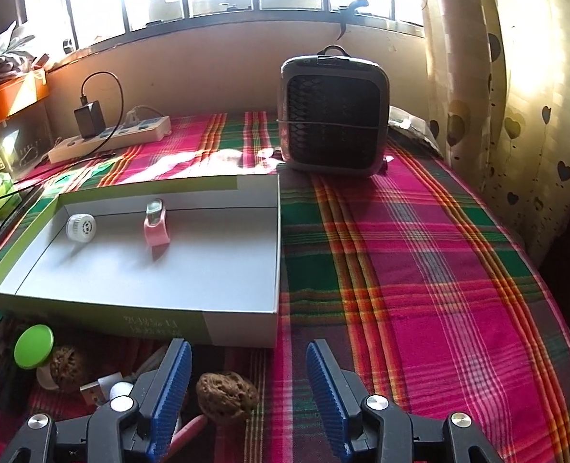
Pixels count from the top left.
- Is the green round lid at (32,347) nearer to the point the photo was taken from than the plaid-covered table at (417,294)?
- Yes.
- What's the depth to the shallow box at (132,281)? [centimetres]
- 20 cm.
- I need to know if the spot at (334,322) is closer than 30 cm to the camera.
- Yes.
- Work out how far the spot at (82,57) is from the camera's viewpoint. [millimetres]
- 483 mm.
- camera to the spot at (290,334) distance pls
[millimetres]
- 173 mm.
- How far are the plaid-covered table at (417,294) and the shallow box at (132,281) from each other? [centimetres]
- 22 cm.
